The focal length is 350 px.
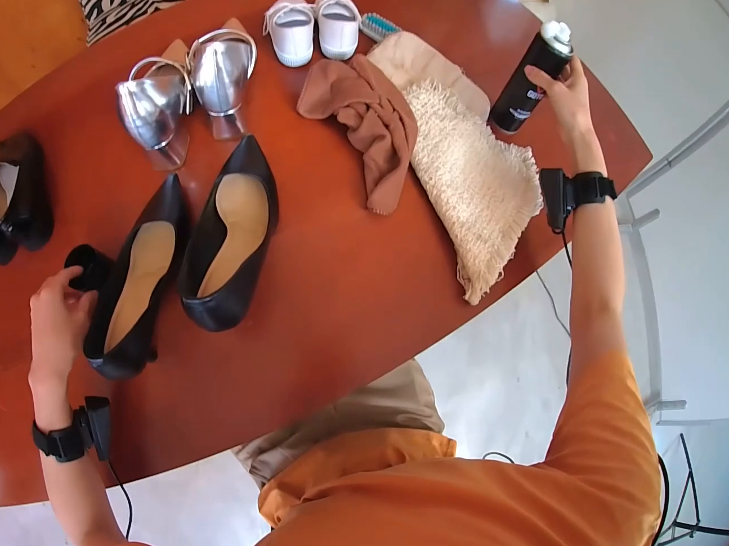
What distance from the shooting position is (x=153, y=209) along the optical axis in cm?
33.7

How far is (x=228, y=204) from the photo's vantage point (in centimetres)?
36.3

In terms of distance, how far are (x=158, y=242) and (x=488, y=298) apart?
38.1 cm

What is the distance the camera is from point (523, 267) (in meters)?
0.417

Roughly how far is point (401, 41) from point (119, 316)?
51.5cm

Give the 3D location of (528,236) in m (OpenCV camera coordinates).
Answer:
(0.214, -0.043, 0.411)

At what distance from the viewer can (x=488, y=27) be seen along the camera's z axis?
1.295m

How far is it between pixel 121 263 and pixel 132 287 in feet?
0.110

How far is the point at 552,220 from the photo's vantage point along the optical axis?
1.220 feet

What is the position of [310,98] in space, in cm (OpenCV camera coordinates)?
(-6.2, -22.0, 39.5)

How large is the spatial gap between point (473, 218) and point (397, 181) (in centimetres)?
10.1

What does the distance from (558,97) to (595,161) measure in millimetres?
84

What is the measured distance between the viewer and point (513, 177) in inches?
16.87

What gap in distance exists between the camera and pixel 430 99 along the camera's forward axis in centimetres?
42.2

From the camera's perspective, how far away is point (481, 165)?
429mm

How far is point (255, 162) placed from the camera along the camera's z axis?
0.368m

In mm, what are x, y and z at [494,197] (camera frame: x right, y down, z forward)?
(166, -91, 410)

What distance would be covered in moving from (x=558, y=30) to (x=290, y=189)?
1.267 ft
